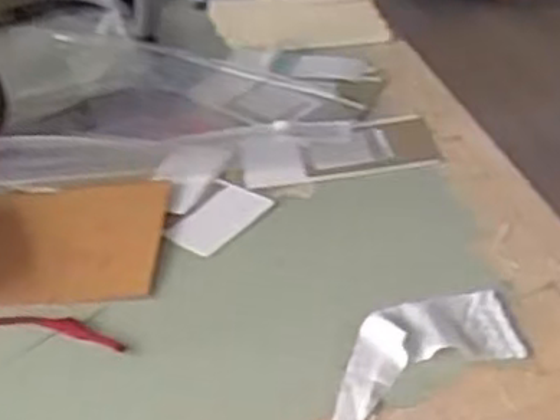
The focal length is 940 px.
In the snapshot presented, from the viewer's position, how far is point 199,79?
0.888 m

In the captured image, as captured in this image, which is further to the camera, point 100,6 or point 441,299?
point 100,6

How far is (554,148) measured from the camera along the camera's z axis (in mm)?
2336

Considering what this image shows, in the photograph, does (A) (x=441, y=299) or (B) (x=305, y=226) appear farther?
(B) (x=305, y=226)

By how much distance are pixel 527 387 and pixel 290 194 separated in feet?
0.866

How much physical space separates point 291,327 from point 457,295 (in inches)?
4.64

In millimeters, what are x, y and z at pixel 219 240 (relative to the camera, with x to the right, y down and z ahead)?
(-45, 24, 711)

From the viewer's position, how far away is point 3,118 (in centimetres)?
81.1

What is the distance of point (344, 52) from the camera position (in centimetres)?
91.7

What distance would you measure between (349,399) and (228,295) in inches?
5.32

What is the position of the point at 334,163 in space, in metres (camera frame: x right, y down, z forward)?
(0.046, -0.039, 0.778)

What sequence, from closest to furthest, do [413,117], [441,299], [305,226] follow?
[441,299], [305,226], [413,117]

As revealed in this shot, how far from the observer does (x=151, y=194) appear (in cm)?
75.0

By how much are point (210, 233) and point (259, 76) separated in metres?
0.216

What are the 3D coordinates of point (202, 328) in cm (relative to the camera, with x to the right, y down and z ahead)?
(-5.4, 8.3, 65.4)

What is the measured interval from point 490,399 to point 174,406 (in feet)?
0.647

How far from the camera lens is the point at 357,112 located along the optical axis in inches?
33.02

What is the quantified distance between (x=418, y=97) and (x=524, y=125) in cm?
157.2

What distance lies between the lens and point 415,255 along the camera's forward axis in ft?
2.256

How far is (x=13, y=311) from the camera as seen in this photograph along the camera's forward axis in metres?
0.665

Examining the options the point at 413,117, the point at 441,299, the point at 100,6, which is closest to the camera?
the point at 441,299

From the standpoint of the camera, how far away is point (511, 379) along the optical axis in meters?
0.582
